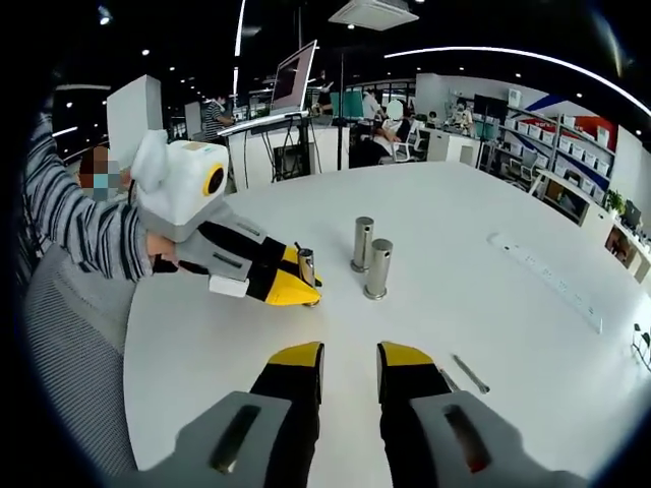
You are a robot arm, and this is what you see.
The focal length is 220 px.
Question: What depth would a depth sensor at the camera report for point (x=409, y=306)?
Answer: about 215 millimetres

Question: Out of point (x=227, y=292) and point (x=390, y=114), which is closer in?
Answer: point (x=227, y=292)

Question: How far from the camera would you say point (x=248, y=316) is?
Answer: about 201 millimetres

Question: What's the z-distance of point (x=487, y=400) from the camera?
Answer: about 119 millimetres

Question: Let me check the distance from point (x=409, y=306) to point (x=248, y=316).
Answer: about 169 millimetres

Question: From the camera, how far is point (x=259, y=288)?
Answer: about 159 millimetres

